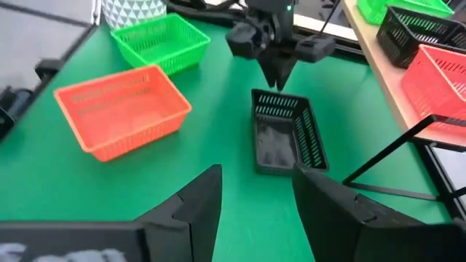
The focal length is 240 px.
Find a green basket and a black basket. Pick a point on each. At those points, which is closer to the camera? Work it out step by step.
Green basket: pixel (164, 42), depth ≈ 50.8 cm
Black basket: pixel (287, 137), depth ≈ 42.8 cm
Compare the depths: 42.8 < 50.8
Closer to the camera: black basket
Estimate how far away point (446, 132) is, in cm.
29.0
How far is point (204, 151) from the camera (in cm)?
37.3
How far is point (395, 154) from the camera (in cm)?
46.2
